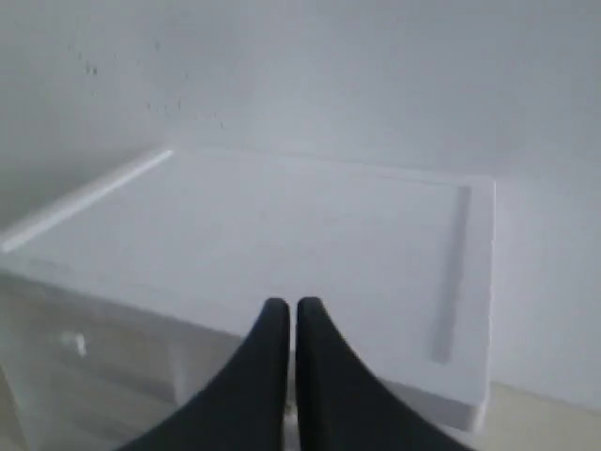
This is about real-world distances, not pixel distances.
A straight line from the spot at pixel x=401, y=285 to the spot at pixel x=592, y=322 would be 26.2 centimeters long.
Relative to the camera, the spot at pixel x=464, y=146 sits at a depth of 40.0 centimeters.
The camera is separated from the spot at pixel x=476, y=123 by 38.7 centimeters.
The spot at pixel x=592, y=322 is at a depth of 43.5 centimeters.
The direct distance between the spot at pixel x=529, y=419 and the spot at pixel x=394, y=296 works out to 30.2 centimeters.
